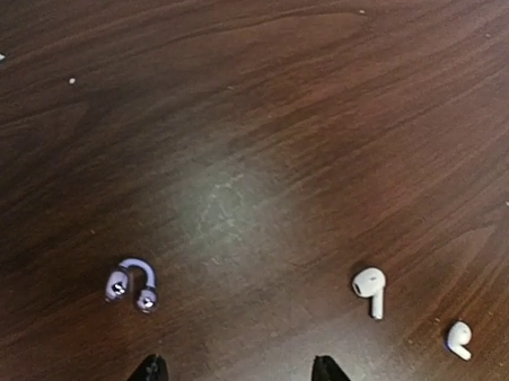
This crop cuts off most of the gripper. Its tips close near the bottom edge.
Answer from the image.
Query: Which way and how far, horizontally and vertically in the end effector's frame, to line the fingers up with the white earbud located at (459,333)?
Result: right by 14.8 centimetres; down by 9.4 centimetres
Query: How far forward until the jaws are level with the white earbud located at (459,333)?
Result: 8.7 centimetres
